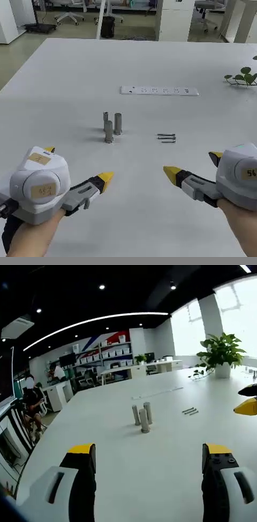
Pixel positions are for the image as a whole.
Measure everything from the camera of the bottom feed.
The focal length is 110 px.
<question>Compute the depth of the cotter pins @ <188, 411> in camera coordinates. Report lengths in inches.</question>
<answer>approx. 13.7 inches</answer>
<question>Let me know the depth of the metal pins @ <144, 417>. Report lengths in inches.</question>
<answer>approx. 11.2 inches</answer>
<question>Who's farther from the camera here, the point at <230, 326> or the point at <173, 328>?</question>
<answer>the point at <173, 328></answer>
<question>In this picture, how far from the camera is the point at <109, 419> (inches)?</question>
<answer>approx. 16.4 inches</answer>
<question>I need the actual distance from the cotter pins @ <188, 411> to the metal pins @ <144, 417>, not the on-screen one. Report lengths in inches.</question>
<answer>approx. 7.0 inches</answer>
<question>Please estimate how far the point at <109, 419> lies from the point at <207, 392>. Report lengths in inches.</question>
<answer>approx. 18.5 inches</answer>
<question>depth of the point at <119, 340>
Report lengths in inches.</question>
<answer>approx. 207.4 inches</answer>
